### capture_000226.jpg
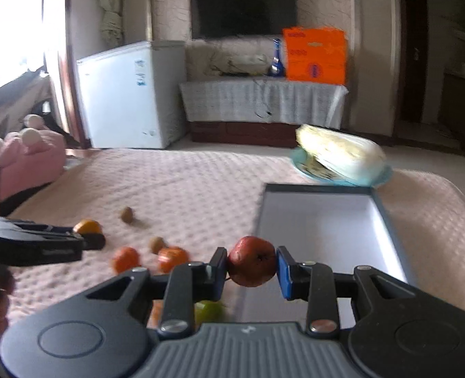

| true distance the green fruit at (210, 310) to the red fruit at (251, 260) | 129 mm. |
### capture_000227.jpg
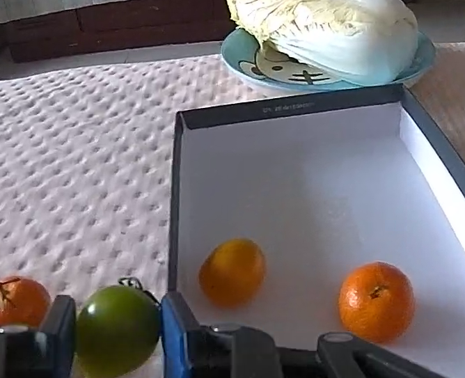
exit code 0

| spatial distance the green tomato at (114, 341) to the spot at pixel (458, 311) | 203 mm. |
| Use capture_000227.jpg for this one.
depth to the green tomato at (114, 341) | 125 mm. |
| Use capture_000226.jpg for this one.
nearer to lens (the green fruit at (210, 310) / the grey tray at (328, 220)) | The green fruit. |
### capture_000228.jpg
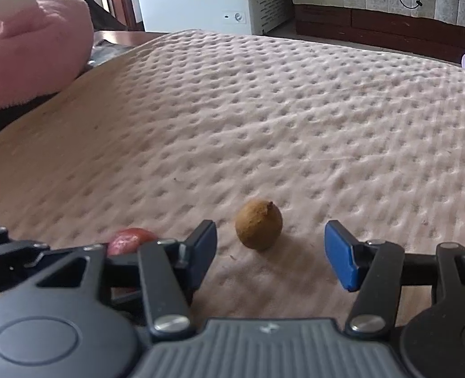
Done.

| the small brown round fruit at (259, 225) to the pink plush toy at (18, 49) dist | 325 mm. |
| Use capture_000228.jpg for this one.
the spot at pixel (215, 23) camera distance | 1662 mm. |
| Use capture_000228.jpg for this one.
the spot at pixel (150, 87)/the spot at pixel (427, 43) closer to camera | The spot at pixel (150, 87). |
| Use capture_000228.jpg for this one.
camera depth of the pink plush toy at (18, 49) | 291 mm. |
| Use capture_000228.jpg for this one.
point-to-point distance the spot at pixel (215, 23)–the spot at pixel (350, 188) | 1720 mm. |
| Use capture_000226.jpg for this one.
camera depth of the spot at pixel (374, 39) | 1527 mm. |
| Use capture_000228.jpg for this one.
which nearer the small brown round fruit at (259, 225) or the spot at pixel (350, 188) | The small brown round fruit at (259, 225). |
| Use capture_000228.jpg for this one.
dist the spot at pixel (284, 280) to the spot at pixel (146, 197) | 110 mm. |
